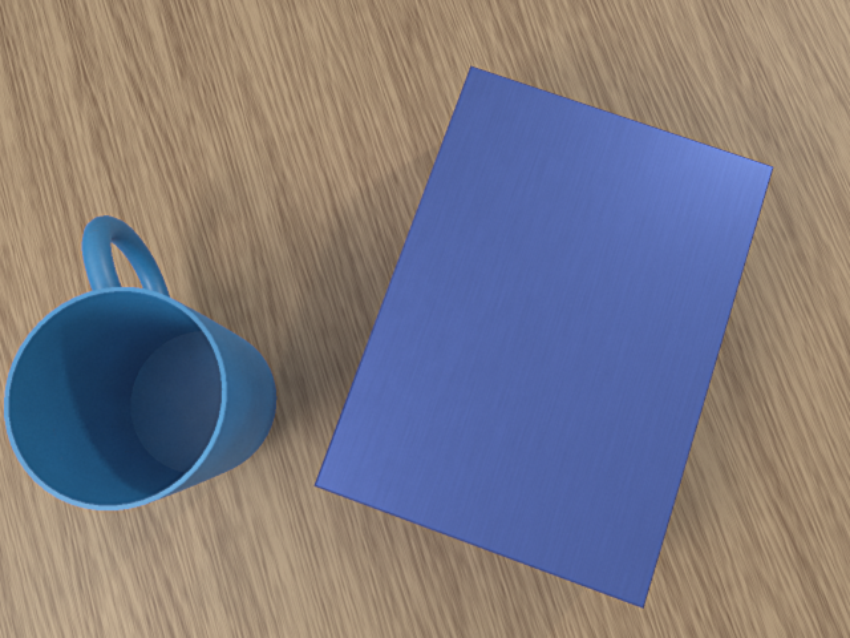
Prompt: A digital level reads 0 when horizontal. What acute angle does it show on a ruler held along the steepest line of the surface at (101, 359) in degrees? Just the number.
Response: 88

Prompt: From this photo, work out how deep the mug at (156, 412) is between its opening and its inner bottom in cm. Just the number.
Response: 9

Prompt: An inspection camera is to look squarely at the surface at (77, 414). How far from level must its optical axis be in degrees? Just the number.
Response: 2

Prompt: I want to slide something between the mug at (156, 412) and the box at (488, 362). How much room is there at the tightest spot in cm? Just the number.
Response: 3

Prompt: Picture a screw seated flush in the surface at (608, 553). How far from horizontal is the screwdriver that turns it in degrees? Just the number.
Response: 90

